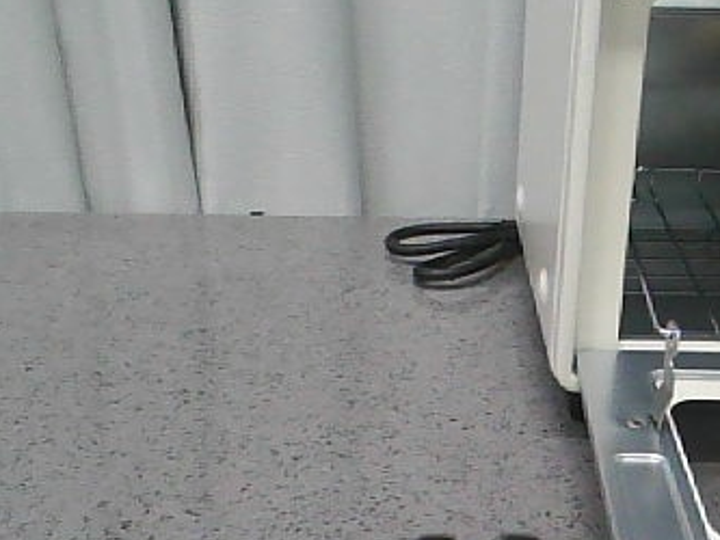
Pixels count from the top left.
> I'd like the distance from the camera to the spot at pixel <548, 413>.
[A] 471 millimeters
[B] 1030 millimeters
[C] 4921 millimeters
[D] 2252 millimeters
A
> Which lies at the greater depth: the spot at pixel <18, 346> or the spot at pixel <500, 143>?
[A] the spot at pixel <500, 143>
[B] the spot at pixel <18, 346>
A
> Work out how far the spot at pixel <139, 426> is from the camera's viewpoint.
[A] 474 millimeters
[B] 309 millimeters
A
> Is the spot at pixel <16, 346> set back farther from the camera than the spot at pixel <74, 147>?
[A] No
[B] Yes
A
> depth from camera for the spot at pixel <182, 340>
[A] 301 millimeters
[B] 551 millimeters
B
